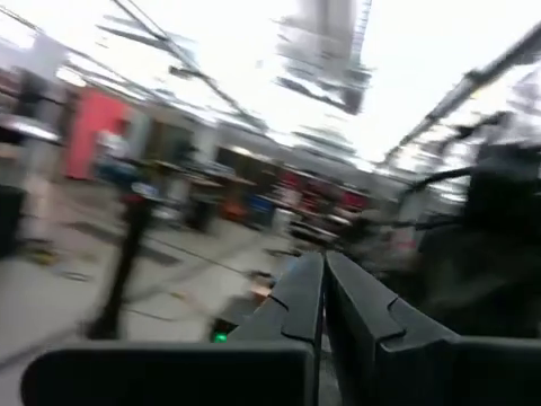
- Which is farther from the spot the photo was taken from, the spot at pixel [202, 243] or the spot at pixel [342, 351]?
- The spot at pixel [202, 243].
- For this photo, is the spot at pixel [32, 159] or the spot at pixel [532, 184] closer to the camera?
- The spot at pixel [532, 184].
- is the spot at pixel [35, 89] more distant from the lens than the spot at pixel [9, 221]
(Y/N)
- Y.
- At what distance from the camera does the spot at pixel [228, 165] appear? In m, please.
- About 5.7 m.
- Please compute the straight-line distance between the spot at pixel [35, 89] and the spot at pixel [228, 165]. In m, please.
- About 2.7 m.
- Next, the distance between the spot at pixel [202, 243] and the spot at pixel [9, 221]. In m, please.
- About 2.6 m.
